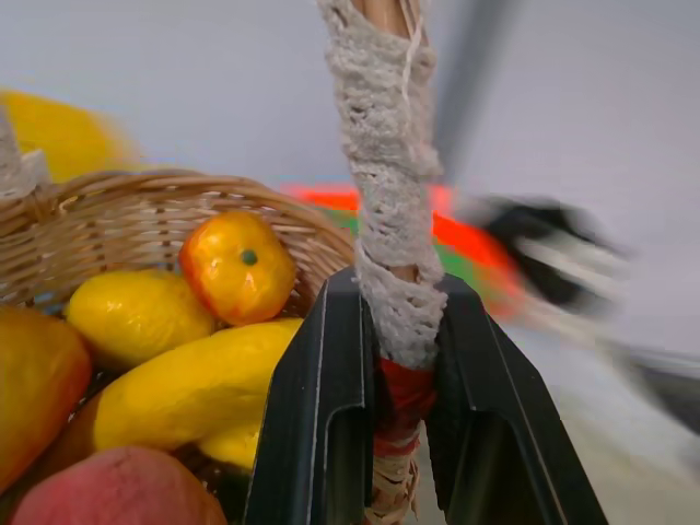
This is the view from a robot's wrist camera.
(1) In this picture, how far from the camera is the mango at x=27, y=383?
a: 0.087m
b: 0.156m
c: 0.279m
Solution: b
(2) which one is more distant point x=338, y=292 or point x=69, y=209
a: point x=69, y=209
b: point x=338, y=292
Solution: a
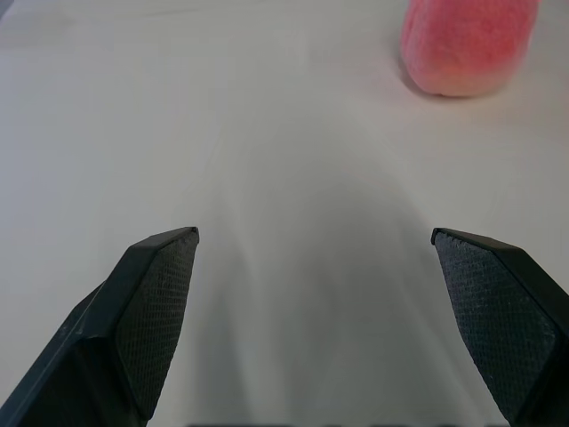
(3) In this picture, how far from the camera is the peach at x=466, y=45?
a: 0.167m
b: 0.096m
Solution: a
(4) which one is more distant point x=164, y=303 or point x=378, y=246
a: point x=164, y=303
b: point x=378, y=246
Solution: b
